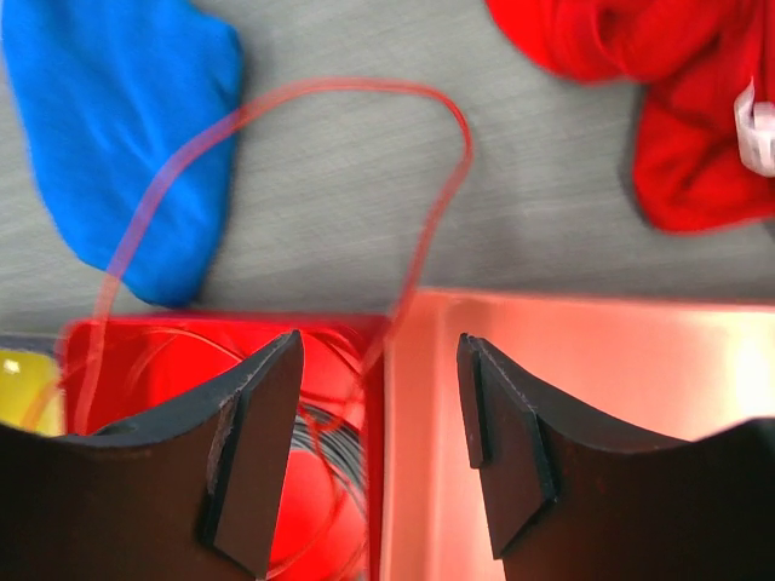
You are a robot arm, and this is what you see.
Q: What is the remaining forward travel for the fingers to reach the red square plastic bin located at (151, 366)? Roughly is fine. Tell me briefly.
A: Roughly 7 cm ahead of the tips.
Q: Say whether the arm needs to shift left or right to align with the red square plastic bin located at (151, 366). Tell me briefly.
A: Should be left.
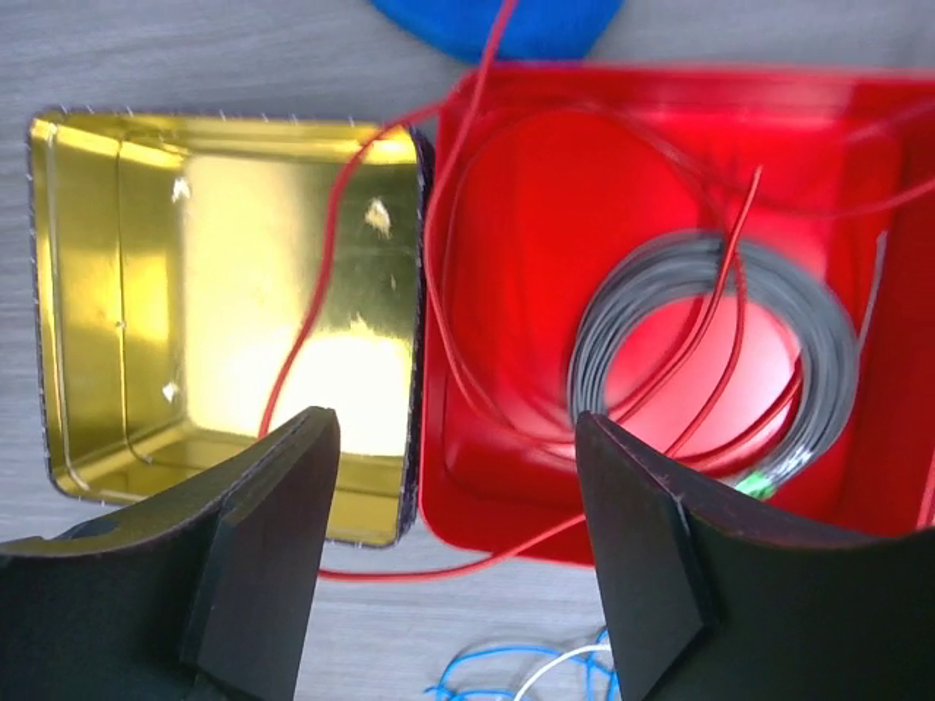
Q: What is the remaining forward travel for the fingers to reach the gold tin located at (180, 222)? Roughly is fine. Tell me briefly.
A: Roughly 15 cm ahead of the tips.
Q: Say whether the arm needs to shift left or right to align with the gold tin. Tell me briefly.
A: Should be left.
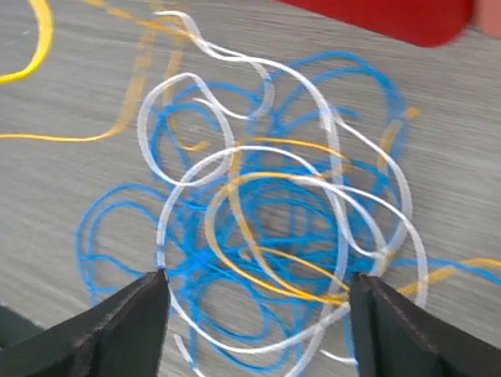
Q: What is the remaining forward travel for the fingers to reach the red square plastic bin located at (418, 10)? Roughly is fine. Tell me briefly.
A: Roughly 17 cm ahead of the tips.
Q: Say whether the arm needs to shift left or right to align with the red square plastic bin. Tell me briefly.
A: Should be right.
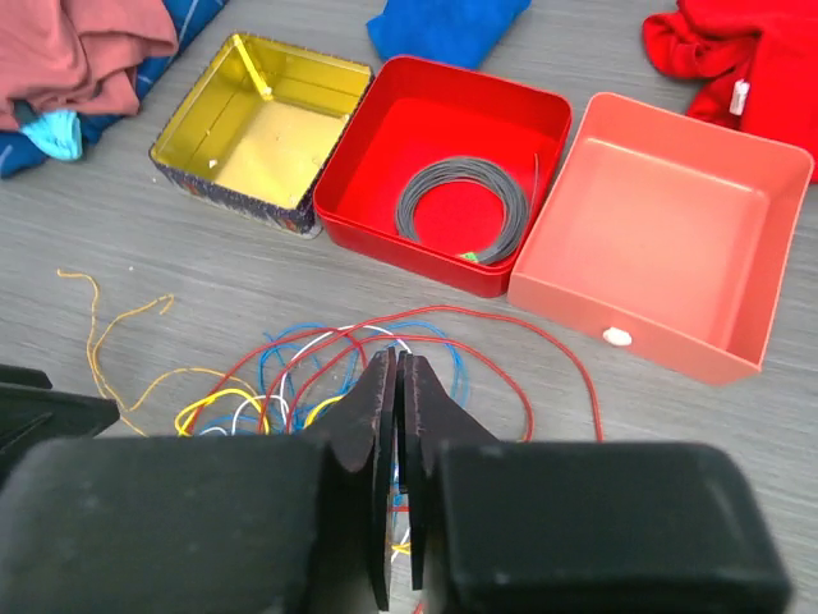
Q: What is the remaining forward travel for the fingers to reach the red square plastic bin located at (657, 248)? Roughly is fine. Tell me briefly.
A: Roughly 24 cm ahead of the tips.
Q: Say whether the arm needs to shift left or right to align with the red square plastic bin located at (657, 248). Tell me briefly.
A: Should be right.
